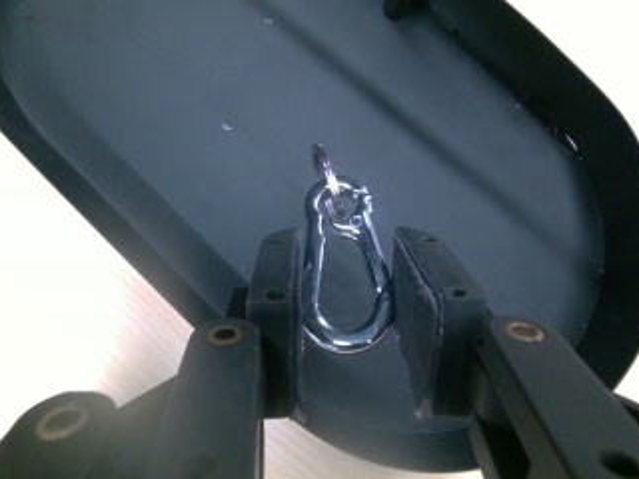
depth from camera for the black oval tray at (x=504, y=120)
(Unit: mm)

about 179 mm

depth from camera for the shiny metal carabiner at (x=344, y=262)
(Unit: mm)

about 178 mm

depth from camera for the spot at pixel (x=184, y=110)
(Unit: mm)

about 180 mm

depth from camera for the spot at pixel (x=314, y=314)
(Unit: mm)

about 102 mm

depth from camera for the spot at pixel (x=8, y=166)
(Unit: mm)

about 178 mm

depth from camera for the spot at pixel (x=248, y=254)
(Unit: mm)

about 177 mm

